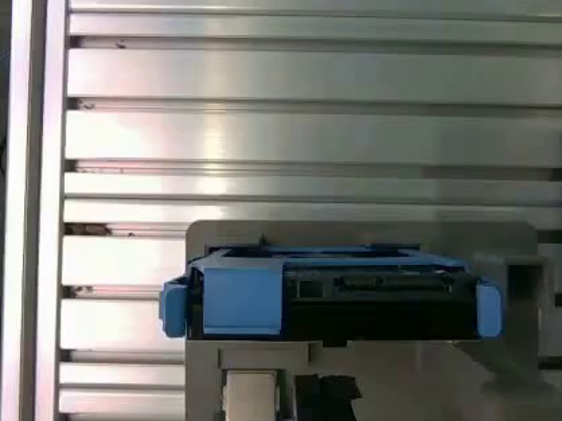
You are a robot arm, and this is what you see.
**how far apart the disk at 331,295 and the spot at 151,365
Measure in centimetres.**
Approximately 19.7 cm.

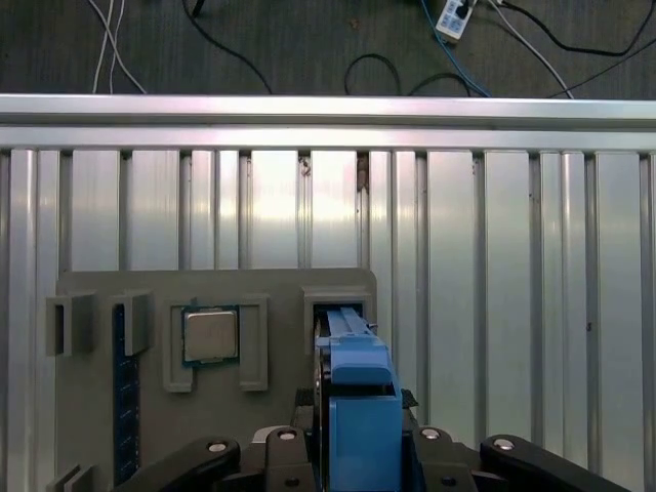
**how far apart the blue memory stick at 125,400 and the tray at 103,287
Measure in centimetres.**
Approximately 7.2 cm.

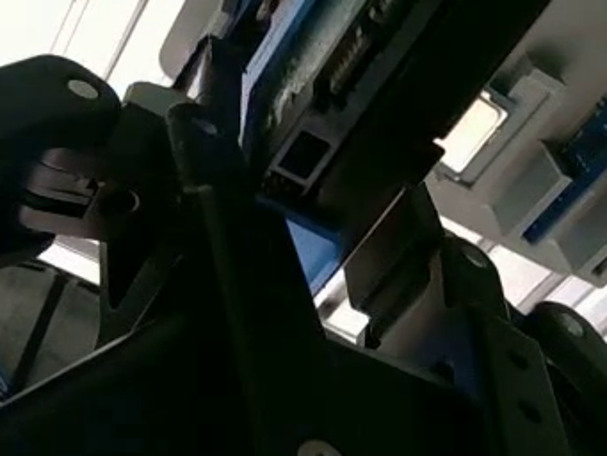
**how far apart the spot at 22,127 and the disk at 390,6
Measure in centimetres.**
Approximately 5.3 cm.

